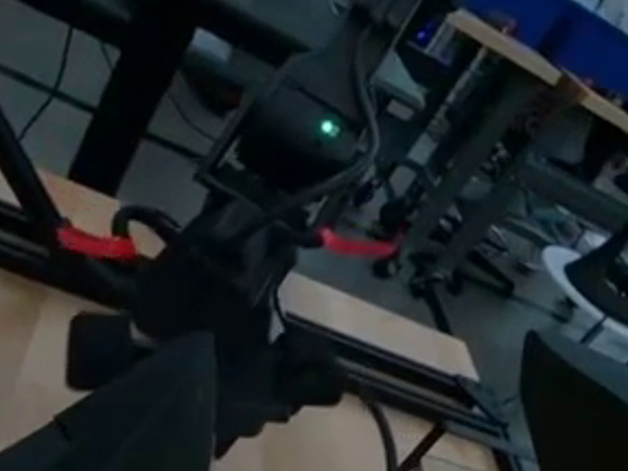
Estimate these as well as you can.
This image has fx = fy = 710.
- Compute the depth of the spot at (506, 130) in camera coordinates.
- 104.6 inches
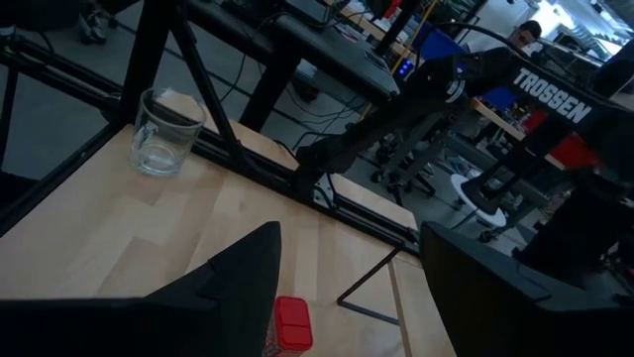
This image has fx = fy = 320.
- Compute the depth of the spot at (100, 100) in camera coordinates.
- 22.9 inches
